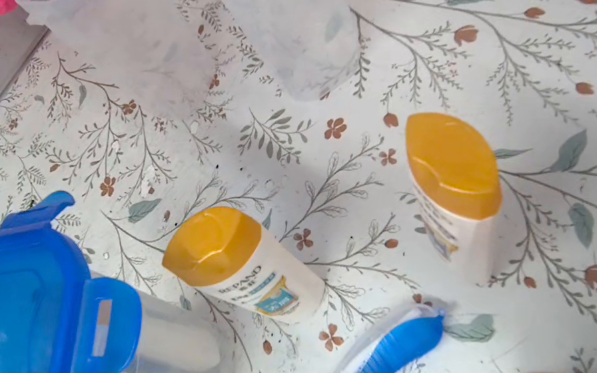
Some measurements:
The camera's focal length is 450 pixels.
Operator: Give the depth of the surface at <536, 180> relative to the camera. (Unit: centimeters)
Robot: 26.6cm.
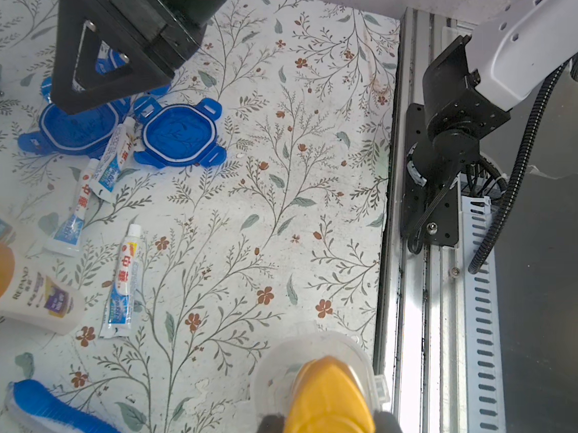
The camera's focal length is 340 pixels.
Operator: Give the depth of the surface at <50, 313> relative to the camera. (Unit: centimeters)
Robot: 30.8cm.
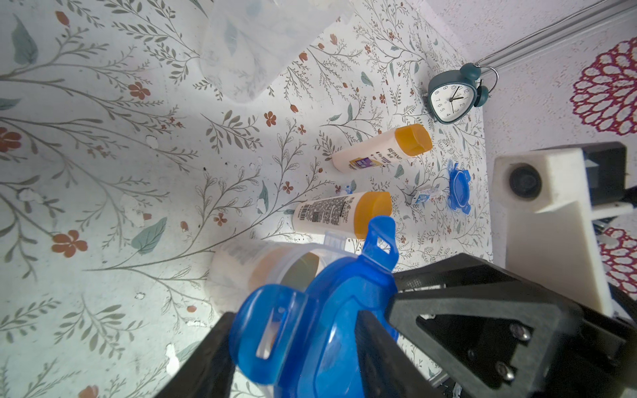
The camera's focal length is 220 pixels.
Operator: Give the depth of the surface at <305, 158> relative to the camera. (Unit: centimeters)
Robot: 28.2cm.
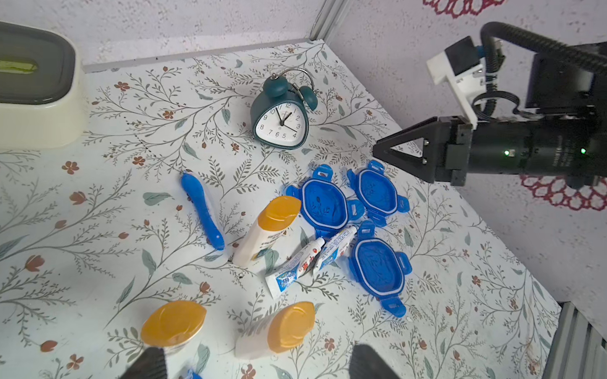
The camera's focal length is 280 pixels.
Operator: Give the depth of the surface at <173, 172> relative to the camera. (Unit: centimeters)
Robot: 34.6cm.
